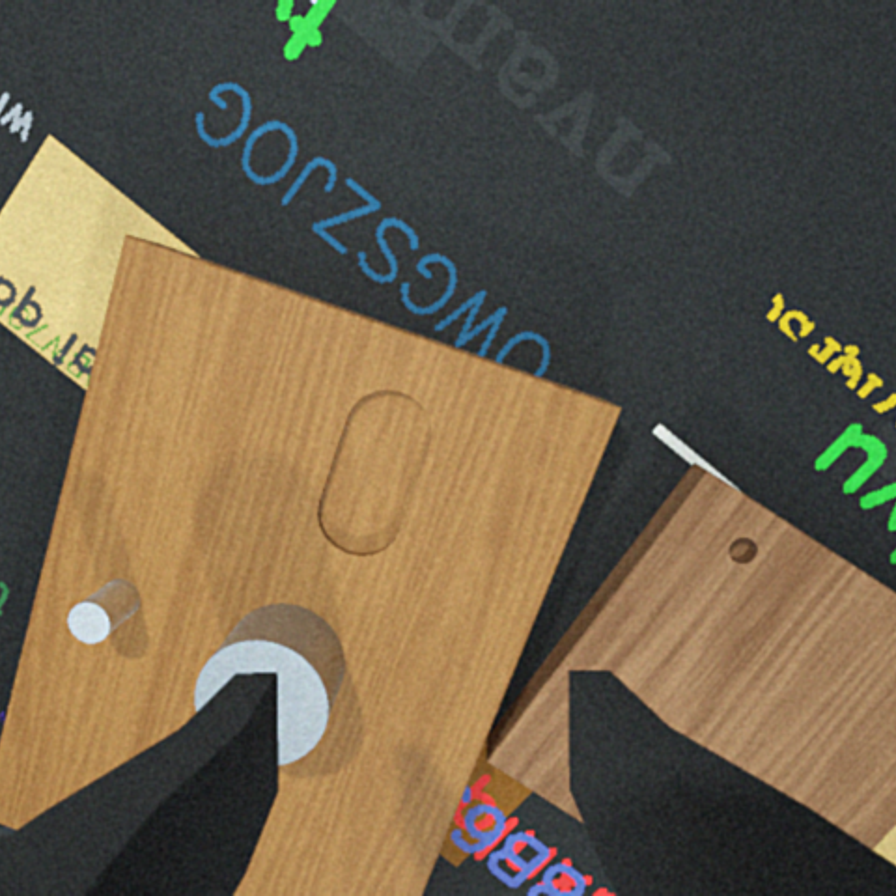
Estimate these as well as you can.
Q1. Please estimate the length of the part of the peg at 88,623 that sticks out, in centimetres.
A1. 2.0 cm

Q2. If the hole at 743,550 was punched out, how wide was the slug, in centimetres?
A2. 0.9 cm

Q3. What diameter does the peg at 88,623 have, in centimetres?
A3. 1.3 cm

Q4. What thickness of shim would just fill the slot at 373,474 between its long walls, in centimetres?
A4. 2.6 cm

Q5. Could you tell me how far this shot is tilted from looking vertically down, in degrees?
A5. 10 degrees

